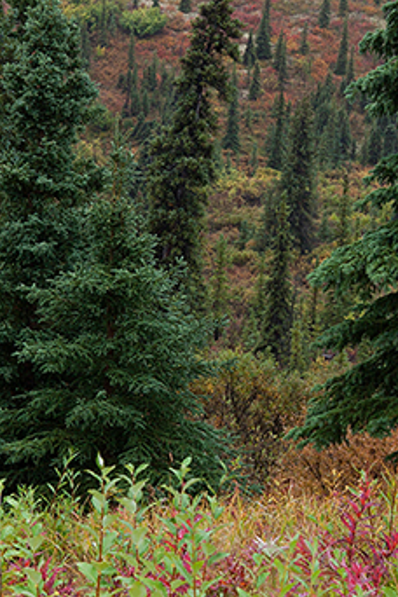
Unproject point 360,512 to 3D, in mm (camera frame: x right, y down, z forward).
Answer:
(984, 1315, 4724)

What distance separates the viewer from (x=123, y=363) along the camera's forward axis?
37.2ft

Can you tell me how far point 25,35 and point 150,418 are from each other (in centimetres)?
761

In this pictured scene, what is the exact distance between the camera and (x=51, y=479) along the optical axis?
36.0 ft

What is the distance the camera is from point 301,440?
990 cm

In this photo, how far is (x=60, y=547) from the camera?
5195 millimetres

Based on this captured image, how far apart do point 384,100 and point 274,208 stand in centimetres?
6051

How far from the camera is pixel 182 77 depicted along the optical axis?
24745 millimetres

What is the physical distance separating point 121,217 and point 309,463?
673 centimetres

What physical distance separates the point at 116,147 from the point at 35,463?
4.89m

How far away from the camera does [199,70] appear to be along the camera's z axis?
24862 mm

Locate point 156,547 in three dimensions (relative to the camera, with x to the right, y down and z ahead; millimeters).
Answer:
(-225, 1302, 3950)

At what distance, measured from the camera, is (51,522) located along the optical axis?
18.8ft

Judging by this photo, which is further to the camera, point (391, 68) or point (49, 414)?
point (49, 414)

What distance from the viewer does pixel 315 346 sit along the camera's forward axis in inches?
347

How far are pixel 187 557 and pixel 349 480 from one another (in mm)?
6699

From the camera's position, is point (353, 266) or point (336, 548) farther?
point (353, 266)

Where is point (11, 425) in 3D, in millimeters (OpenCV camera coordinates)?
(-2912, 1965, 11702)

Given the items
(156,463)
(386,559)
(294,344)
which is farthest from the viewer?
(294,344)

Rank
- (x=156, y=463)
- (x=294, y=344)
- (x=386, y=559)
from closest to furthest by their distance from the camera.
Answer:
(x=386, y=559) < (x=156, y=463) < (x=294, y=344)

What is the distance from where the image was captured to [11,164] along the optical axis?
13478mm

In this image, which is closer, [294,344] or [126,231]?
[126,231]

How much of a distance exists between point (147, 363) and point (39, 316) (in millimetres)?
2147
